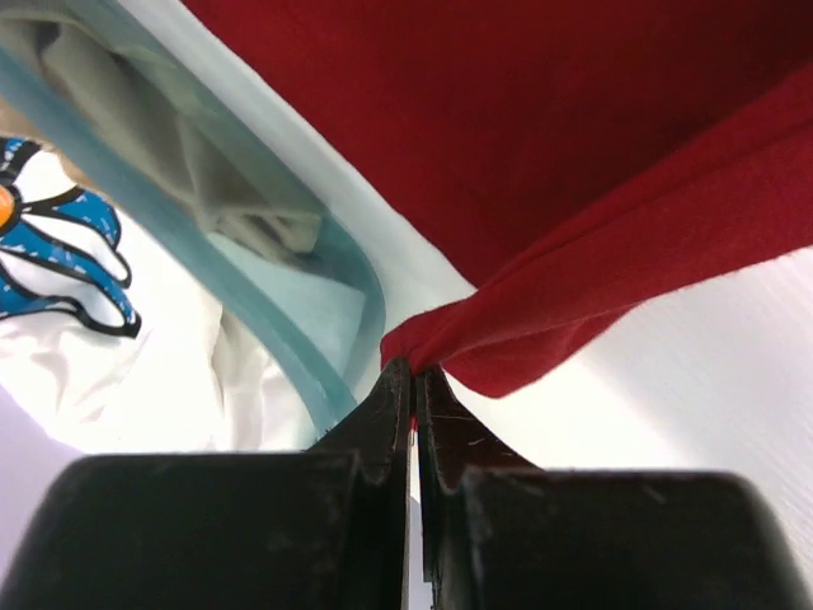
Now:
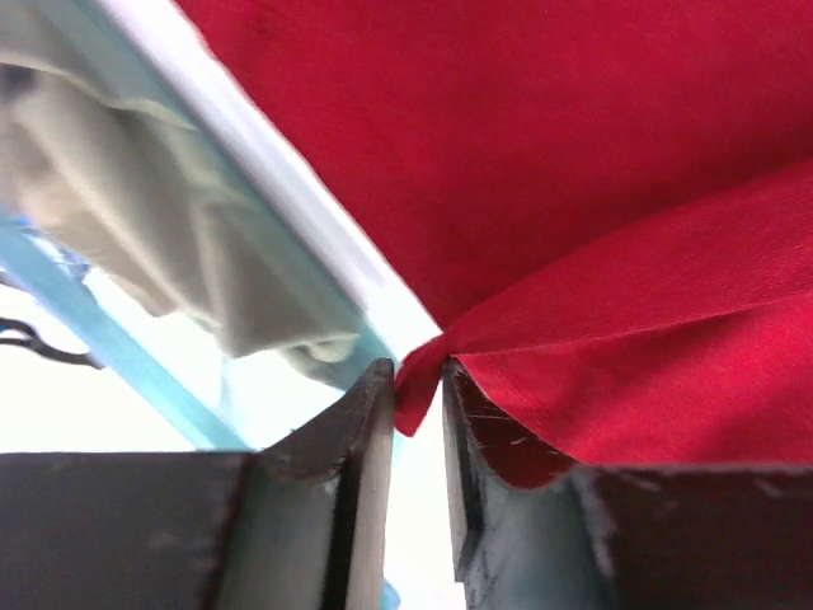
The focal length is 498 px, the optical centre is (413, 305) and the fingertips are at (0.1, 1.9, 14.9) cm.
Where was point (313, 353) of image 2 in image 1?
[282, 239]
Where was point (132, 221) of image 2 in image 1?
[127, 129]
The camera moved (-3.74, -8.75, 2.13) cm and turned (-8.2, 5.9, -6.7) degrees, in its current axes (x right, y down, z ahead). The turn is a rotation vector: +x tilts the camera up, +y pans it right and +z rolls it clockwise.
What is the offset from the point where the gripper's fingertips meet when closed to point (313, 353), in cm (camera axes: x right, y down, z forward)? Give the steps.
Same point in image 1: (282, 239)
Lens distortion: small
Without the rotation = (282, 239) rotated by (8.2, -5.9, 6.7) degrees = (234, 142)
Parallax in y = 142 - 353 = -211 px
Pixels from centre = 142 - 305 = -163 px
Depth = (focal length * move down - pixels from centre * move ahead) / parallax = (498 * (-8.75) - (-163) * 2.13) / (-211) = (-4357.5 - (-347.19)) / (-211) = -4010.31 / (-211) = 19.0 cm
Right of the camera = (x - centre x) * depth / focal length = (313 - 413) * 19.0 / 498 = -3.8 cm
Down from the camera = (y - centre y) * depth / focal length = (353 - 305) * 19.0 / 498 = 1.8 cm
Offset = (right, down, depth) - fingertips = (-3.8, 1.8, 19.0) - (0.1, 1.9, 14.9) = (-3.9, -0.1, 4.1) cm
Is that point where the fingertips would close? no
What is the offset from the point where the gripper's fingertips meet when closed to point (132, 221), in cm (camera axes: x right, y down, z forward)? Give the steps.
Same point in image 1: (127, 129)
Lens distortion: small
Without the rotation = (127, 129) rotated by (8.2, -5.9, 6.7) degrees = (61, -13)
Parallax in y = -13 - 221 = -234 px
Pixels from centre = -13 - 305 = -318 px
Depth = (focal length * move down - pixels from centre * move ahead) / parallax = (498 * (-8.75) - (-318) * 2.13) / (-234) = (-4357.5 - (-677.34)) / (-234) = -3680.16 / (-234) = 15.7 cm
Right of the camera = (x - centre x) * depth / focal length = (132 - 413) * 15.7 / 498 = -8.9 cm
Down from the camera = (y - centre y) * depth / focal length = (221 - 305) * 15.7 / 498 = -2.6 cm
Offset = (right, down, depth) - fingertips = (-8.9, -2.6, 15.7) - (0.1, 1.9, 14.9) = (-9.0, -4.5, 0.8) cm
Is that point where the fingertips would close? no
